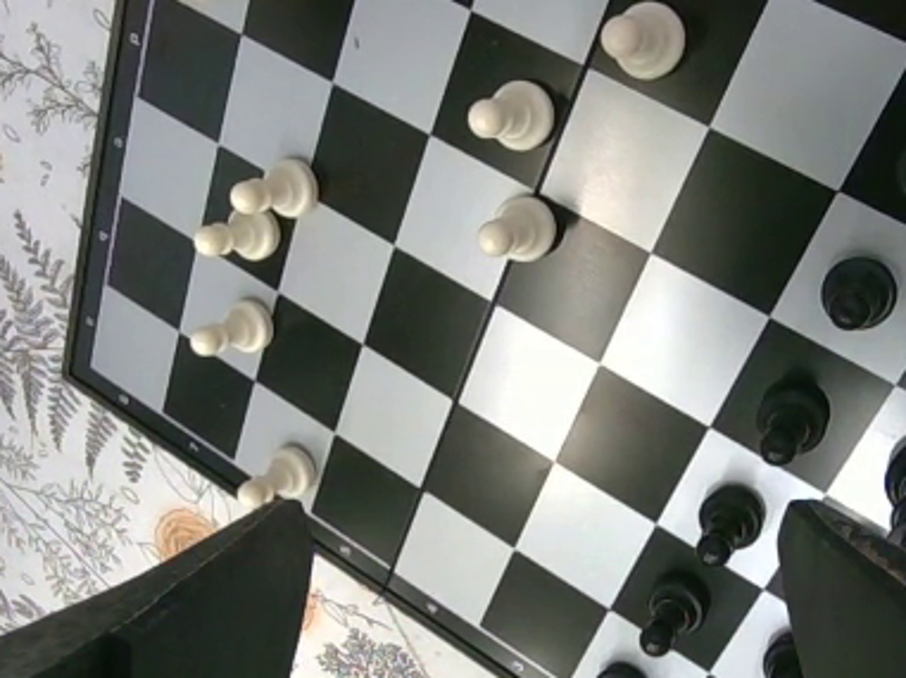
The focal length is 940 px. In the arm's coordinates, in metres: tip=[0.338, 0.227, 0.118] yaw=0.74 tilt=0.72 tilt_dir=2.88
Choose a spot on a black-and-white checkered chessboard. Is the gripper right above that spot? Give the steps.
Black-and-white checkered chessboard: at (521, 429)
Spot straight below the gripper: (700, 391)
Error right in the image ≈ -0.050 m
Error up in the image ≈ -0.016 m
Image right, in the arm's axes = (cos(yaw), sin(yaw)) = (cos(0.74), sin(0.74)) = (0.738, 0.674)
Image up, in the arm's axes = (-sin(yaw), cos(yaw)) = (-0.674, 0.738)
Move = error right × image right + error up × image up = -0.050 × (0.738, 0.674) + (-0.016) × (-0.674, 0.738) = (-0.026, -0.046) m
Goal = tip + move = (0.338, 0.227) + (-0.026, -0.046) = (0.312, 0.181) m
Distance to move = √((-0.026)² + (-0.046)²) = 0.053 m
Lined up (within 0.02 m)? 0.053 ≥ 0.02, so no
